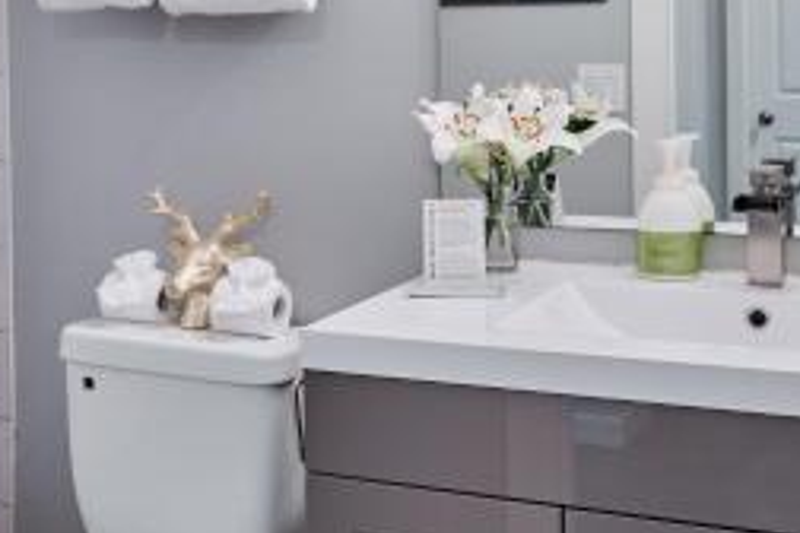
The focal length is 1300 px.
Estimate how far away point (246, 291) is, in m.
1.78
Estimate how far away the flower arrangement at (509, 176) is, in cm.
172.2
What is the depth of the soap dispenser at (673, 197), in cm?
165.8
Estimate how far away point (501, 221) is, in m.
1.73
